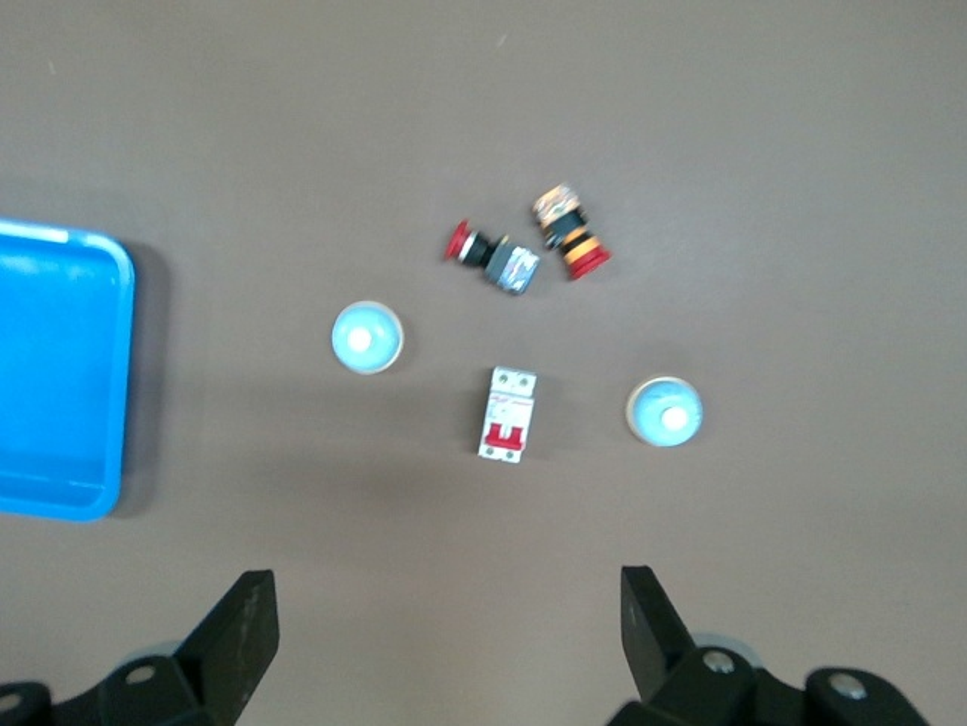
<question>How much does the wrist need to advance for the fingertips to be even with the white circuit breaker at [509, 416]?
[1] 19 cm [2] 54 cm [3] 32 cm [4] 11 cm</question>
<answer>3</answer>
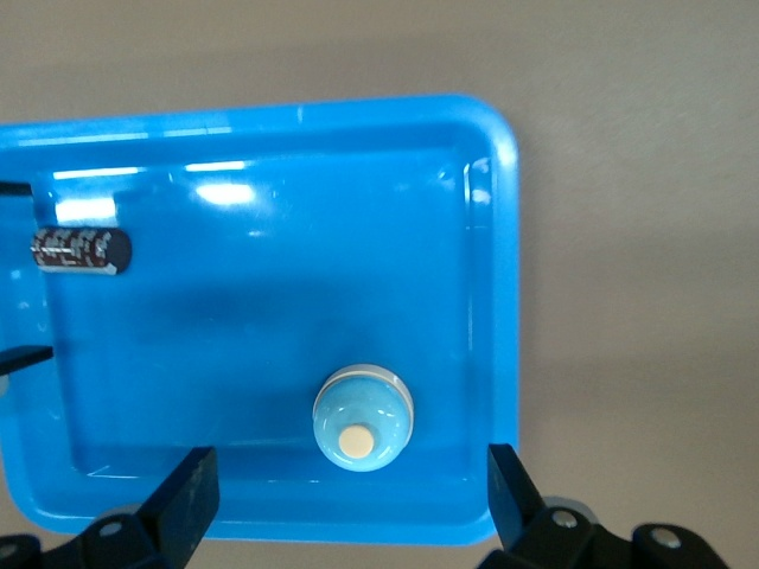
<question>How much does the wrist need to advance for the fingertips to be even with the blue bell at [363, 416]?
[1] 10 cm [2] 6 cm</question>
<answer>1</answer>
